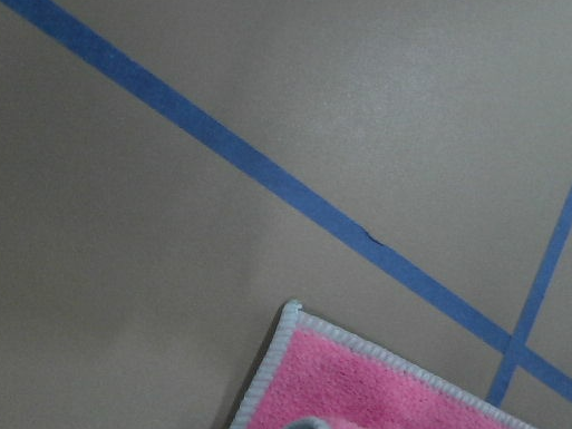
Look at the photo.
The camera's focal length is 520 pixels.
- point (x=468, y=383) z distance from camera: 23.8 centimetres.
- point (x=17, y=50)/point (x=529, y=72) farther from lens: Point (x=529, y=72).
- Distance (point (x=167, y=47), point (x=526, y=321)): 20.8 centimetres.
